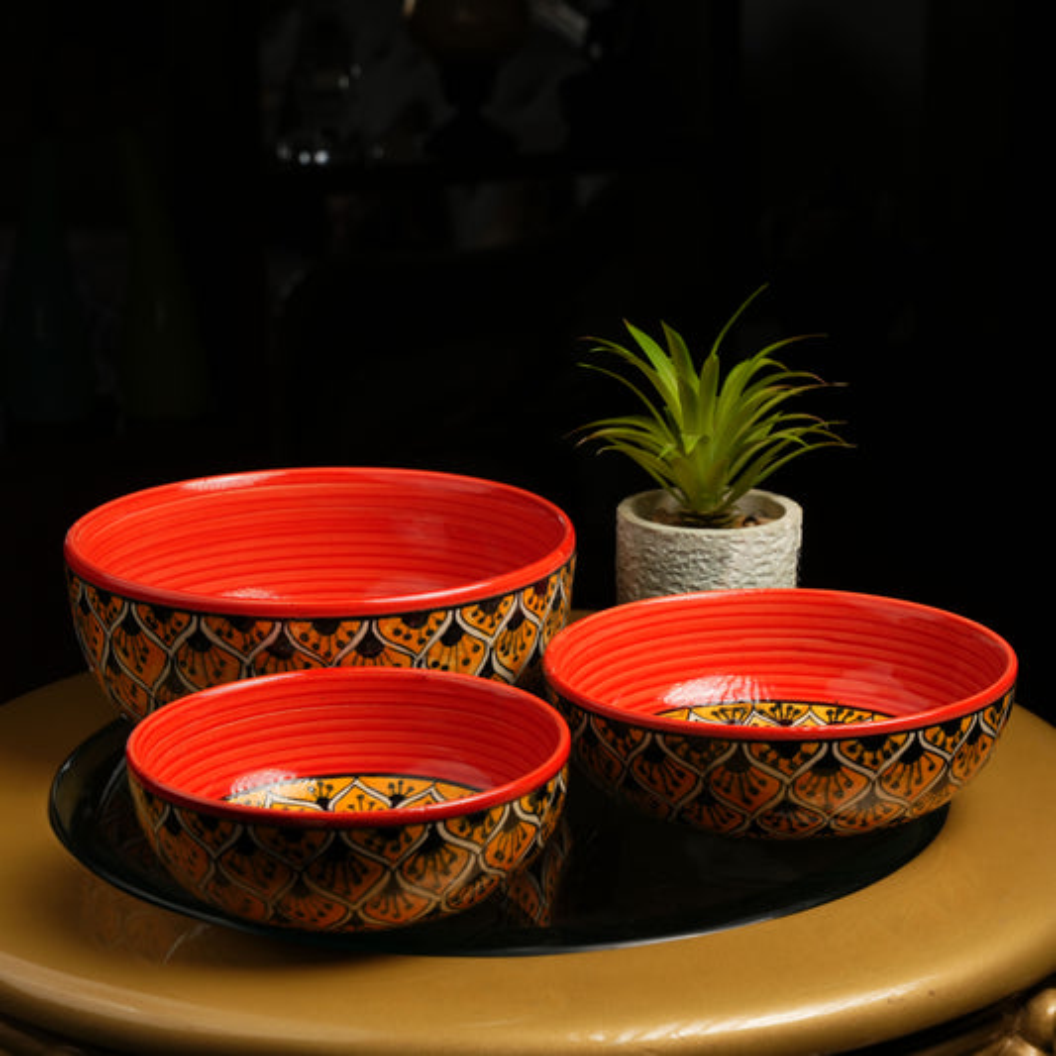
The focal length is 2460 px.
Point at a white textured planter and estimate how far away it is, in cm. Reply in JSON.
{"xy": [706, 549], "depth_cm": 123.7}
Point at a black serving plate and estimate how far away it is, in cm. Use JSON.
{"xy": [557, 888], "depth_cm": 105.9}
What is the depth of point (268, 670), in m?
1.10
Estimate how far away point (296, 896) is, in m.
0.97
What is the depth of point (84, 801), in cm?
114.6
